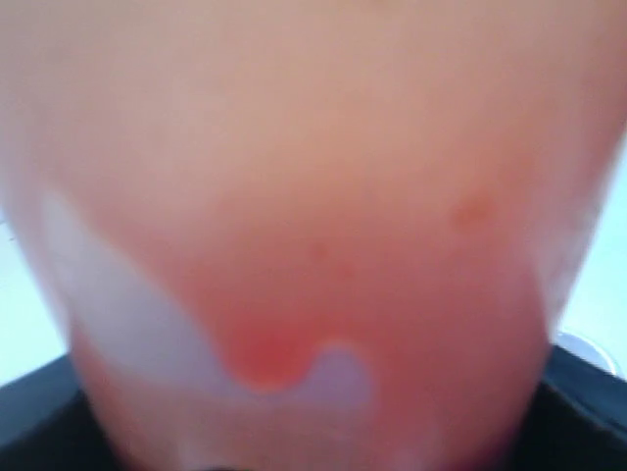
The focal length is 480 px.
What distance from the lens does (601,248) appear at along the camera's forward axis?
379 mm

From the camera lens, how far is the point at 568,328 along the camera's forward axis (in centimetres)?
32.1

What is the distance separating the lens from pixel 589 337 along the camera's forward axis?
314mm

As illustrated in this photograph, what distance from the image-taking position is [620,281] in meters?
0.36

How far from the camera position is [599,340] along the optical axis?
0.31 metres

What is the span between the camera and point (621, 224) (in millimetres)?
392

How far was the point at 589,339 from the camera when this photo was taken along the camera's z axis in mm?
312
